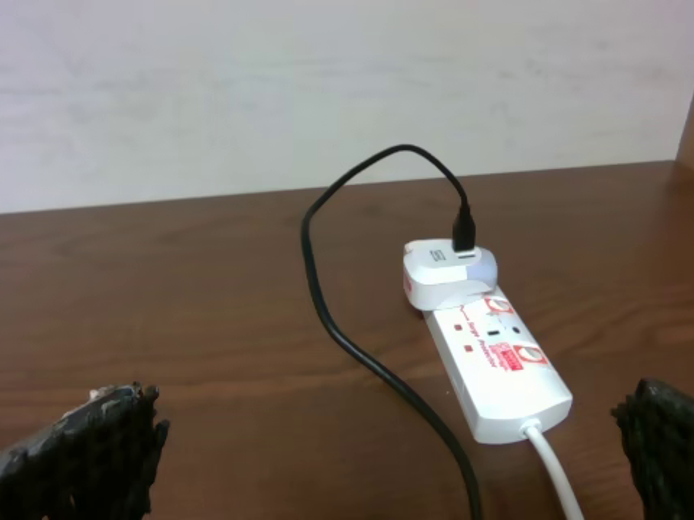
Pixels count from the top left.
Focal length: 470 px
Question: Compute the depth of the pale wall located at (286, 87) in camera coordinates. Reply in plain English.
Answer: The camera is separated from the pale wall located at (286, 87) by 55.2 cm.

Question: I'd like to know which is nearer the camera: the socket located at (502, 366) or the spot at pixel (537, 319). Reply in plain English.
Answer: Of the socket located at (502, 366) and the spot at pixel (537, 319), the shallower in depth is the socket located at (502, 366).

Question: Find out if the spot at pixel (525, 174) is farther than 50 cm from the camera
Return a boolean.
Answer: true

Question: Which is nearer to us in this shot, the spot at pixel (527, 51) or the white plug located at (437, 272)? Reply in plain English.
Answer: Between the spot at pixel (527, 51) and the white plug located at (437, 272), the lens is nearest to the white plug located at (437, 272).

